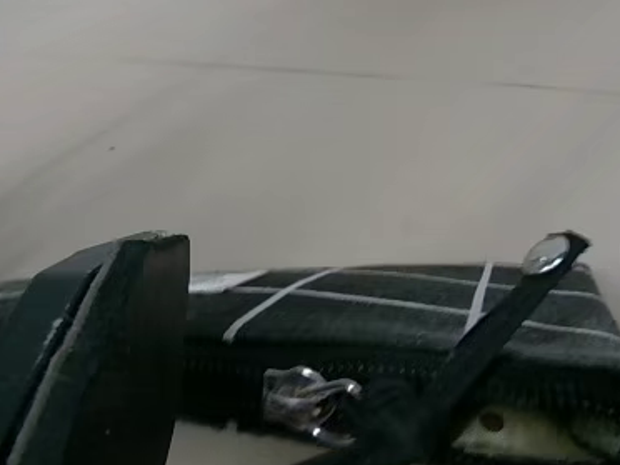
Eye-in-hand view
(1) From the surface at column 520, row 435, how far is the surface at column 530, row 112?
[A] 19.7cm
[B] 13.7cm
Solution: A
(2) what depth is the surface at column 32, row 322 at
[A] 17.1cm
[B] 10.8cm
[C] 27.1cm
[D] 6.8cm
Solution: D
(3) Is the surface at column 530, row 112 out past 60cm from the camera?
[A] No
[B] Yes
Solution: A
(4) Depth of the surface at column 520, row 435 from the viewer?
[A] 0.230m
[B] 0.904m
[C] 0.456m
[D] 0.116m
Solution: D
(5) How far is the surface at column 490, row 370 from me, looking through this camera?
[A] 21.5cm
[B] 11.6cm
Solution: B
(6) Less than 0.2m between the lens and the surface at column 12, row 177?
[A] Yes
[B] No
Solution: B
